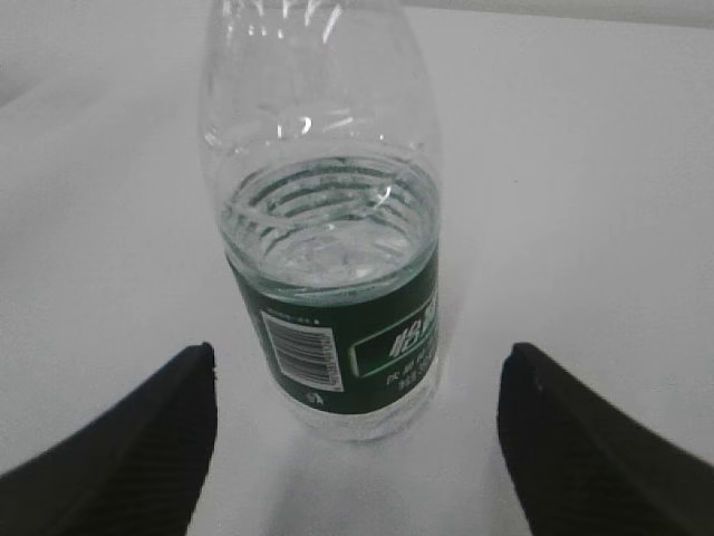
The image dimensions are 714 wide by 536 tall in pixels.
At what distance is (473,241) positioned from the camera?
248mm

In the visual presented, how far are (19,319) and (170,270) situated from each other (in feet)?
0.21

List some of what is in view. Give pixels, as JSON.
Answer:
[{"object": "Nongfu Spring water bottle", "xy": [329, 262]}]

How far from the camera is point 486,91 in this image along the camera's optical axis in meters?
0.34

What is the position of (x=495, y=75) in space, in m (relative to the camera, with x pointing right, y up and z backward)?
(0.088, 0.112, -0.356)

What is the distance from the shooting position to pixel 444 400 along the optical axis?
193 millimetres

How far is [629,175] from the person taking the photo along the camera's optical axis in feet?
0.90

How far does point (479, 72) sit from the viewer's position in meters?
0.36

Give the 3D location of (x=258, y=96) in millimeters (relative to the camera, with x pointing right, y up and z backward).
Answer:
(-67, 101, -366)

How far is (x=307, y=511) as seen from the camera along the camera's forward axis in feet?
0.55

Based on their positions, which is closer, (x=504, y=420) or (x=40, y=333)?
(x=504, y=420)

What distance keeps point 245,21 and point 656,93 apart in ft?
1.03

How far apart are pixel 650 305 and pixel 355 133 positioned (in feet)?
0.60

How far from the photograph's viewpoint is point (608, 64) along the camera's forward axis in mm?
356

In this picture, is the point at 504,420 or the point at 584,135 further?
the point at 584,135

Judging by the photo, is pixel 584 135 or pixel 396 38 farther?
pixel 396 38

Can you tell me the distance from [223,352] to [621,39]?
1.109 feet

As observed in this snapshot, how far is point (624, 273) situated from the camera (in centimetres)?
22.9
